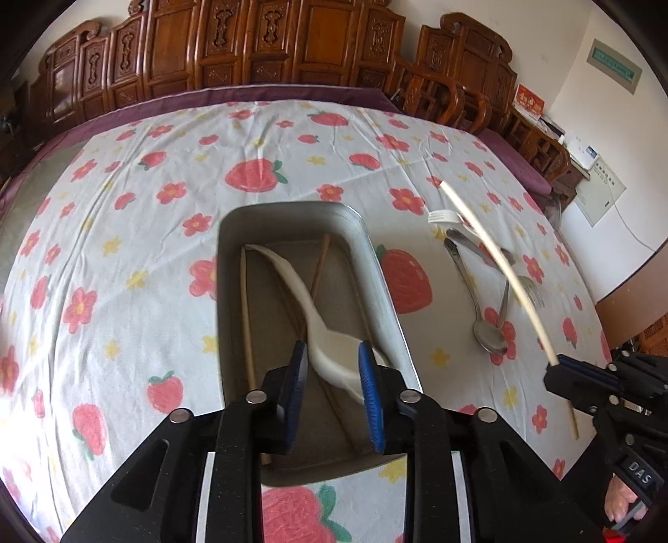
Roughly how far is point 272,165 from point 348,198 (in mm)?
121

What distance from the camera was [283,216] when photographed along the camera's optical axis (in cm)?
22.3

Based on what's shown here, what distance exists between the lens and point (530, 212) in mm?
432

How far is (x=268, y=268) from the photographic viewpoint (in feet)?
0.78

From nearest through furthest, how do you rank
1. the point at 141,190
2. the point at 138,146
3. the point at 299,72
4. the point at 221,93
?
the point at 141,190, the point at 138,146, the point at 221,93, the point at 299,72

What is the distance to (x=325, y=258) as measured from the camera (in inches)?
10.01

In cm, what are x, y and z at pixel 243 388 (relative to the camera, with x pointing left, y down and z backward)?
(6.7, 7.8, -17.3)

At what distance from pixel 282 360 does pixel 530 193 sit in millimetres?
1258

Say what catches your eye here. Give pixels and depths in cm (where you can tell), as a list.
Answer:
- pale chopstick (493,251)
- white spoon (301,288): 21.8 cm
- grey metal tray (376,267): 19.7 cm

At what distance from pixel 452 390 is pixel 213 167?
39.7cm

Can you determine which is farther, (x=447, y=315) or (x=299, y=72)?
(x=299, y=72)

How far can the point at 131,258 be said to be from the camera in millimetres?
214

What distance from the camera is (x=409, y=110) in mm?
822

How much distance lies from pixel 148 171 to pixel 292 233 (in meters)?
0.27

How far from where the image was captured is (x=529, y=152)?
3.188ft

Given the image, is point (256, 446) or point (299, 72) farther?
point (299, 72)

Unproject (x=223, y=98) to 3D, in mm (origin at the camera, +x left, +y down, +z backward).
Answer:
(409, -687, -701)

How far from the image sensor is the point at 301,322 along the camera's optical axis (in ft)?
0.71
